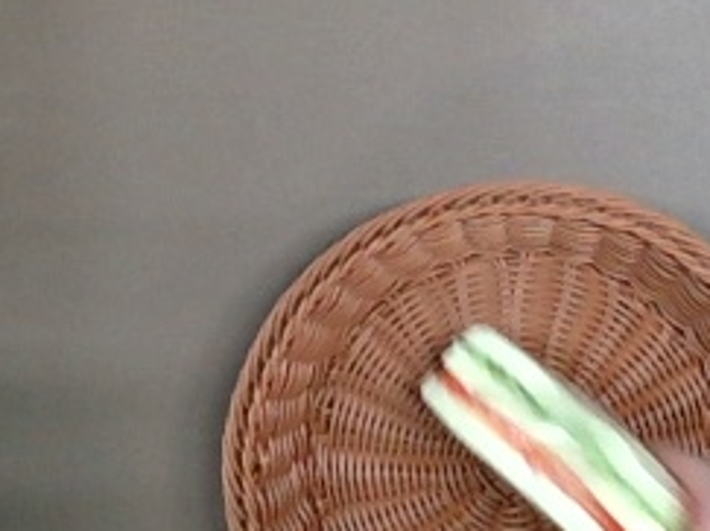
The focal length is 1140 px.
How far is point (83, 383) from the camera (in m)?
0.62
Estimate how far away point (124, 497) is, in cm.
62.2
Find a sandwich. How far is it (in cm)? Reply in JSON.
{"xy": [521, 415], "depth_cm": 55.0}
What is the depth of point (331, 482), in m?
0.61
